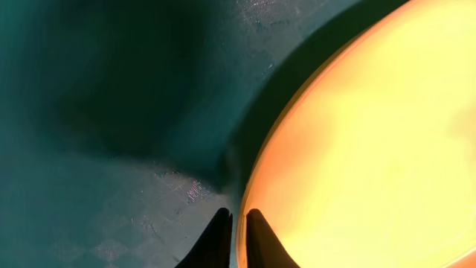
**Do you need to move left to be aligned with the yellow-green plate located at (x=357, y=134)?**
No

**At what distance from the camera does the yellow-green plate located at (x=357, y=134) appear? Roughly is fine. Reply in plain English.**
That's 4 inches.

